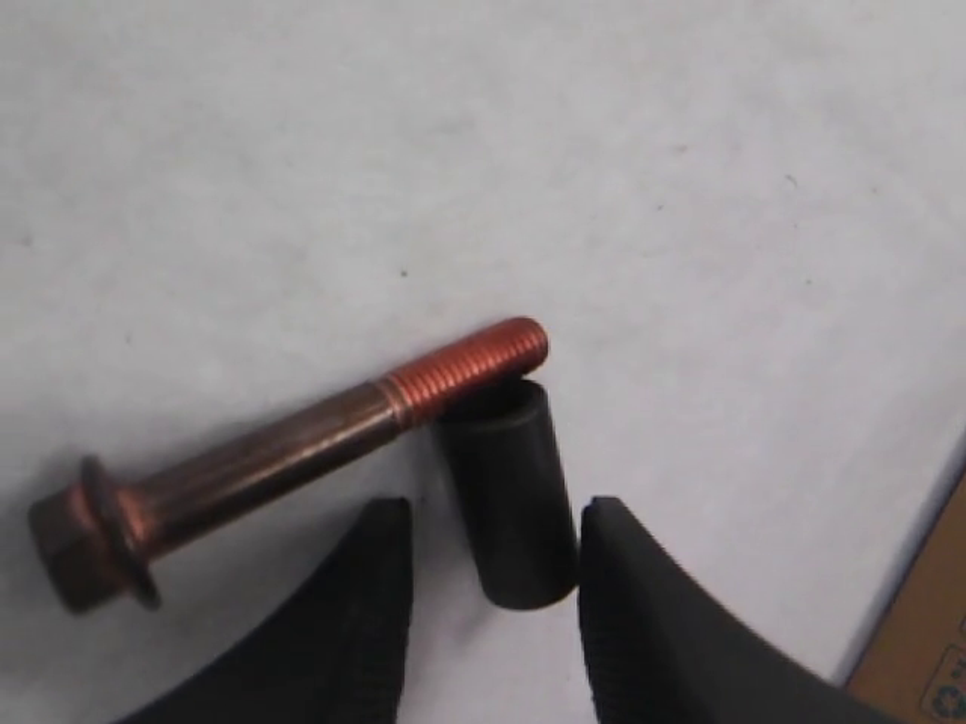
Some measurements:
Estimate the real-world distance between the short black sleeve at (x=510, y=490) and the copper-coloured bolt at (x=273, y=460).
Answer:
3.6 centimetres
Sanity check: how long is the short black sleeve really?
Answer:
3.7 centimetres
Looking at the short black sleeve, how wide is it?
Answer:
1.7 centimetres
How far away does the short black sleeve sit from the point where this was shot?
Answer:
11.5 centimetres
